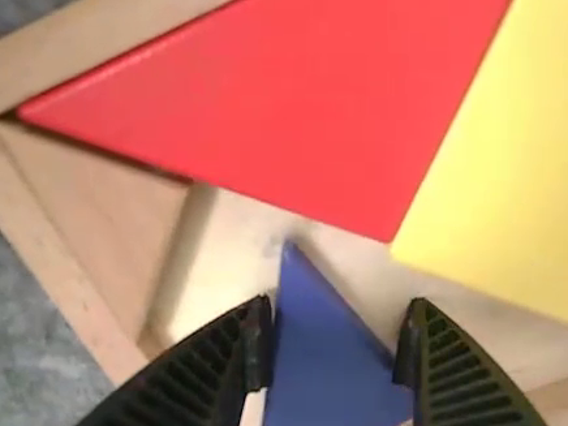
**Question:** how about the spot at (567, 149), is it farther than 0.09 meters from the camera
(Y/N)
**Answer:** Y.

**Question:** Does the red triangle at (302, 82) appear deeper in the image than the blue triangle at (322, 368)? (Y/N)
**Answer:** N.

**Question:** Which is at less depth: the spot at (125, 374) or the spot at (226, 394)?
**Answer:** The spot at (226, 394).

